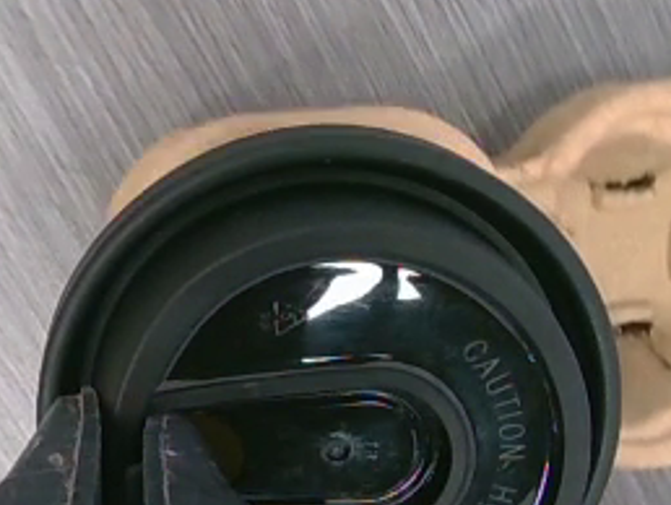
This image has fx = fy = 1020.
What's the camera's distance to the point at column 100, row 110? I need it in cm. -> 30.4 cm
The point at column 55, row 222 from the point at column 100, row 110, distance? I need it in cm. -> 3.7 cm
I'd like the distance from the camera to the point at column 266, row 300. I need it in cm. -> 14.2 cm
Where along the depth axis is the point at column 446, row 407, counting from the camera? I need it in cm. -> 14.6 cm
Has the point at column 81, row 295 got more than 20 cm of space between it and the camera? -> No
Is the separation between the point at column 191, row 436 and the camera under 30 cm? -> Yes
